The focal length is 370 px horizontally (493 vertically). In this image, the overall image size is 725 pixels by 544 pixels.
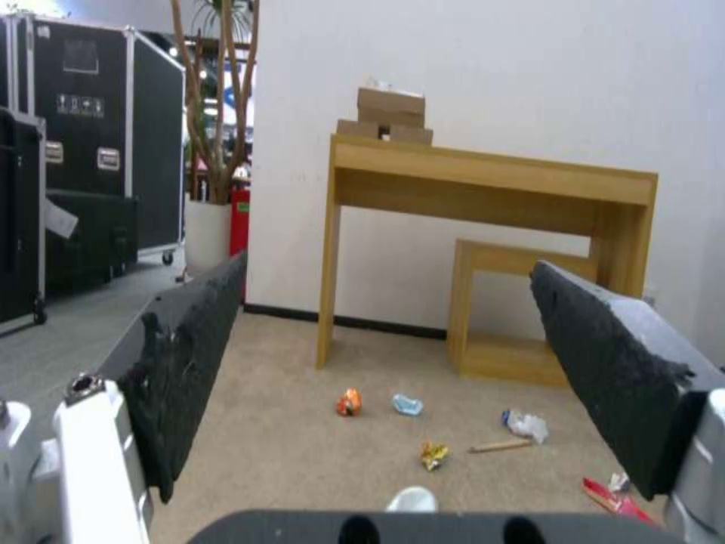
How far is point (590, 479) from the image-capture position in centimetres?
108.1

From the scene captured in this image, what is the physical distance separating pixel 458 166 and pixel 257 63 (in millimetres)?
1256

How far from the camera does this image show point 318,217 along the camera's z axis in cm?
211.1

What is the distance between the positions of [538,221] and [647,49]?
1.02 metres

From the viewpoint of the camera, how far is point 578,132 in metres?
2.03

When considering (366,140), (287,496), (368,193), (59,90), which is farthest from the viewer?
(59,90)

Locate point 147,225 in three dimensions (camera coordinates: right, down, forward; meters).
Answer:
(-1.625, -0.266, 2.747)

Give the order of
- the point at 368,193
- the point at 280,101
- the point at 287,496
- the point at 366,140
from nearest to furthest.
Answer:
the point at 287,496 → the point at 366,140 → the point at 368,193 → the point at 280,101

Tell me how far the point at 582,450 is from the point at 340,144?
1.21m

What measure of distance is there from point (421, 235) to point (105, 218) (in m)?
1.88

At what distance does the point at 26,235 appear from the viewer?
1.56 metres

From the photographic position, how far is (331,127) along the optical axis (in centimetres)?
206.6

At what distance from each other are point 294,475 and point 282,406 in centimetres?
32.4

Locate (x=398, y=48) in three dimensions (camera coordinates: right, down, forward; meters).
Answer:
(0.203, -0.932, 2.023)

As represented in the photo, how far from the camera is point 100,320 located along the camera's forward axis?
1.80 meters

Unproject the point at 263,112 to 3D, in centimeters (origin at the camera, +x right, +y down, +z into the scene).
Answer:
(-55.5, -67.8, 206.6)

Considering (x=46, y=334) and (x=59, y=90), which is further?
(x=59, y=90)

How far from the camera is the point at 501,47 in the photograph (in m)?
2.00

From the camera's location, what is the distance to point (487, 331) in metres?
2.13

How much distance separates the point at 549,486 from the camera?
103.9 cm

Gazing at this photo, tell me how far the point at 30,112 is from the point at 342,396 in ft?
8.95

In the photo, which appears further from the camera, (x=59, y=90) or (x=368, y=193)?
(x=59, y=90)
